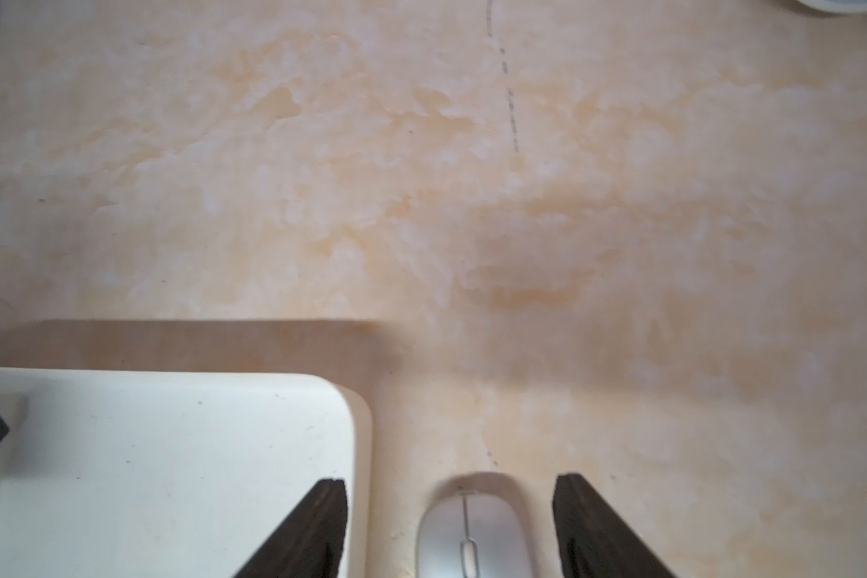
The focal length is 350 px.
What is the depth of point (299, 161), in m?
0.241
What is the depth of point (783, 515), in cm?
16.6
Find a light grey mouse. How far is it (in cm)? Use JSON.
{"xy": [475, 568], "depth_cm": 16.3}
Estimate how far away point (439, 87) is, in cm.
23.5
